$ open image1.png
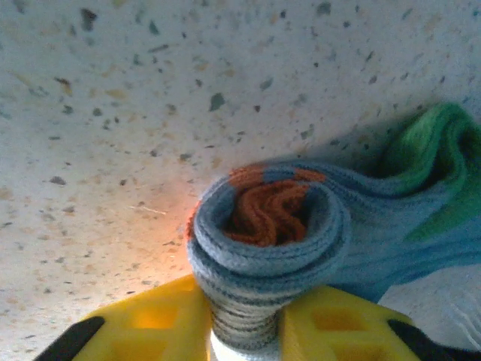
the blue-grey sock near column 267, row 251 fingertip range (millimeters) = 34
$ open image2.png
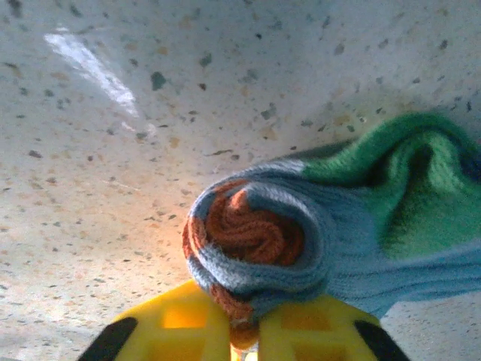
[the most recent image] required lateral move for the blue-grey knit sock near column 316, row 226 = right
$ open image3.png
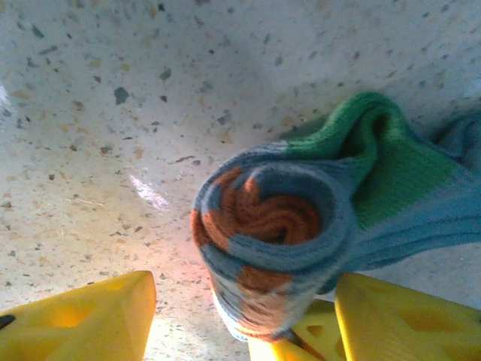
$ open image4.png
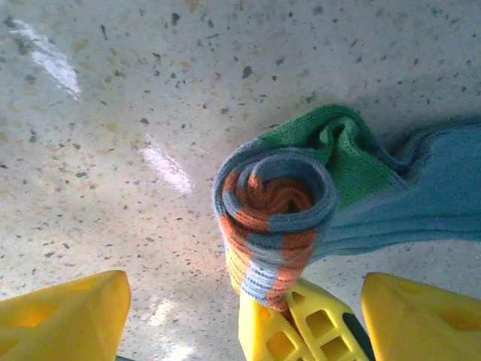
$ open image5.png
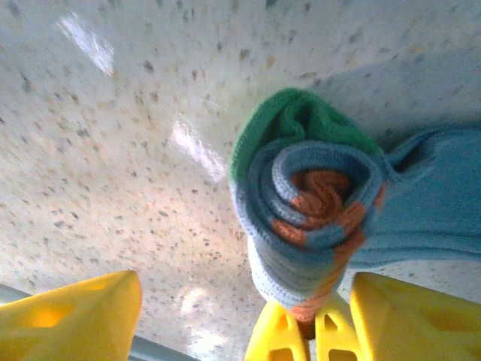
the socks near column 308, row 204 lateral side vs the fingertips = right
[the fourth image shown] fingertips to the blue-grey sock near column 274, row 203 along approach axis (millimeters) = 15
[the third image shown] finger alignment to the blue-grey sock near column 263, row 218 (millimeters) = 5 right, 28 up
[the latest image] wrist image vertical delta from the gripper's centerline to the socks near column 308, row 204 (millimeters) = 32 up
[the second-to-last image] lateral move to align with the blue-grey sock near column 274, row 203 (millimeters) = 10 right
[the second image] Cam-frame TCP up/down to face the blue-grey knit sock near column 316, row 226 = up
